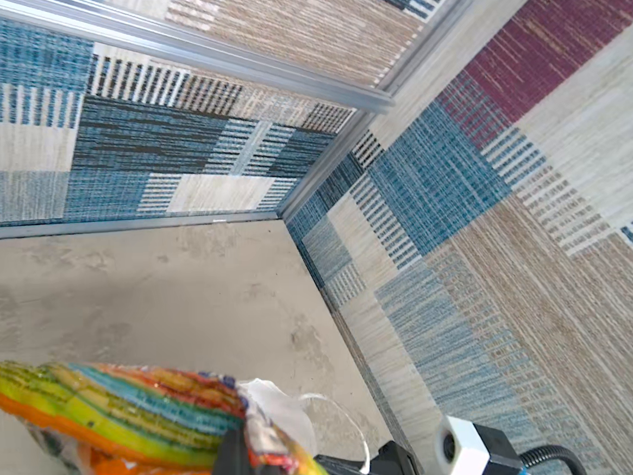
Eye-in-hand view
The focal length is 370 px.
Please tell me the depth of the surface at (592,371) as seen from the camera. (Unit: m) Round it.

0.63 m

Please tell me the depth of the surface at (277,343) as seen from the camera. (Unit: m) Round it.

0.75 m

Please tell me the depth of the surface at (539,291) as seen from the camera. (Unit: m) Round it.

0.67 m

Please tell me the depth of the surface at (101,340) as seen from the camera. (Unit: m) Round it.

0.53 m

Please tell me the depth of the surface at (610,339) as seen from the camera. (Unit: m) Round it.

0.62 m

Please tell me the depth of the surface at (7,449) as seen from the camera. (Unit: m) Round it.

0.39 m

